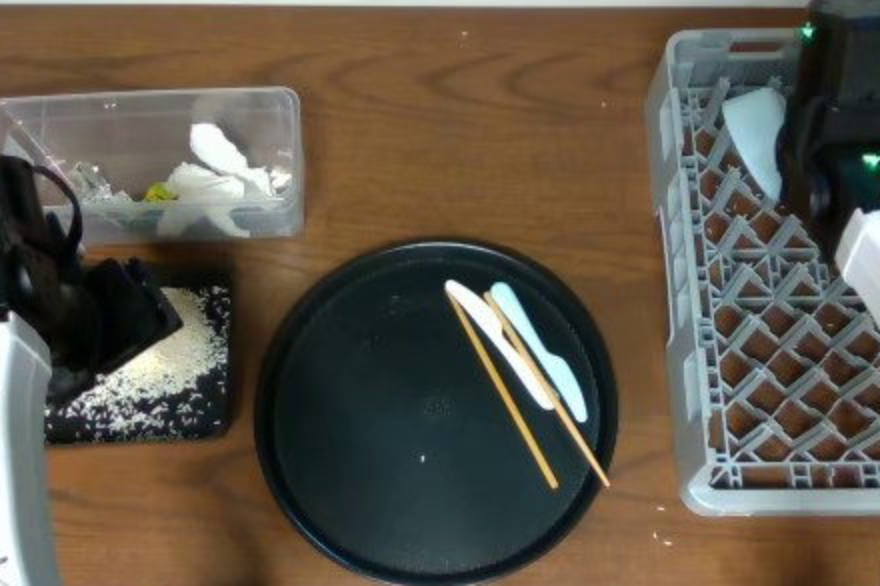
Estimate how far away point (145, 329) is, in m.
0.666
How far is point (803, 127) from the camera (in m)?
0.626
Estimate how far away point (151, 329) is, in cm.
66.5
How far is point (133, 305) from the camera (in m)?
0.668
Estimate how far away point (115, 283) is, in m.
0.670
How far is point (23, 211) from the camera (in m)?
0.580
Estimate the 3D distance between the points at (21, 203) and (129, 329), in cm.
12.3
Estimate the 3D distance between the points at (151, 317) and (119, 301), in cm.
2.7
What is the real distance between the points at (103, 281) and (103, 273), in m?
0.006
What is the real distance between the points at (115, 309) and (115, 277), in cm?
2.4
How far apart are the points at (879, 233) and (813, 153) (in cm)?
9.5
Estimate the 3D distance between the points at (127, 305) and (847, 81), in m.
0.516
